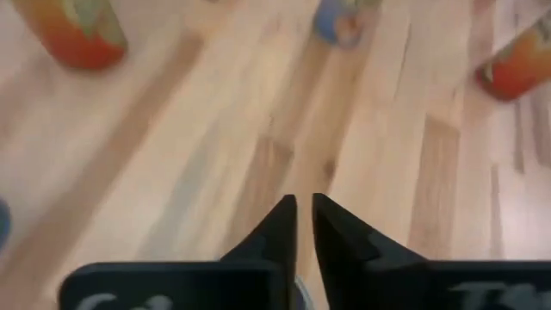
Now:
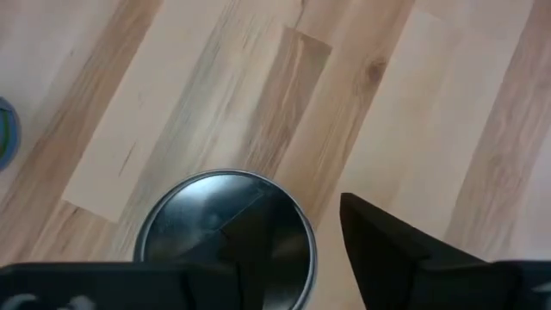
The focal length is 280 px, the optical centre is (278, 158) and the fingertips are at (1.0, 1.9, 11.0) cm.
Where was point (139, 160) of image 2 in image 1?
[130, 249]
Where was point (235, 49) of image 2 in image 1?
[221, 150]
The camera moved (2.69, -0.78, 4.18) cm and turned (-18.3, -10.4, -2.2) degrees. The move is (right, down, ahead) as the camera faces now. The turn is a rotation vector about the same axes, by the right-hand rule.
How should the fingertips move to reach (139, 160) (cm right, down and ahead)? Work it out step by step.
Same point in image 1: (130, 249)
Lens distortion: small
Without the rotation = (130, 249) rotated by (18.3, 10.4, 2.2) degrees = (194, 149)
Disparity in x = 194 − 139 = 55 px
Pixels from centre = 194 − 278 = -84 px
Depth = (focal length × move right − pixels from centre × move ahead) / disparity = (280 × 2.69 − (-84) × 4.18) / 55 = (753.2 − (-351.12)) / 55 = 1104.32 / 55 = 20.1 cm
Right of the camera = (x − centre x) × depth / focal length = (139 − 278) × 20.1 / 280 = -10.0 cm
Down from the camera = (y − centre y) × depth / focal length = (160 − 158) × 20.1 / 280 = 0.1 cm
Offset = (right, down, depth) − fingertips = (-10.0, 0.1, 20.1) − (1.0, 1.9, 11.0) = (-11.0, -1.8, 9.1) cm
Between the fingers? no
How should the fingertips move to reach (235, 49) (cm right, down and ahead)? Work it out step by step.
Same point in image 1: (221, 150)
Lens distortion: small
Without the rotation = (221, 150) rotated by (18.3, 10.4, 2.2) degrees = (273, 56)
Disparity in x = 273 − 235 = 38 px
Pixels from centre = 273 − 278 = -5 px
Depth = (focal length × move right − pixels from centre × move ahead) / disparity = (280 × 2.69 − (-5) × 4.18) / 38 = (753.2 − (-20.9)) / 38 = 774.1 / 38 = 20.4 cm
Right of the camera = (x − centre x) × depth / focal length = (235 − 278) × 20.4 / 280 = -3.1 cm
Down from the camera = (y − centre y) × depth / focal length = (49 − 158) × 20.4 / 280 = -7.9 cm
Offset = (right, down, depth) − fingertips = (-3.1, -7.9, 20.4) − (1.0, 1.9, 11.0) = (-4.1, -9.8, 9.4) cm
Between the fingers? no
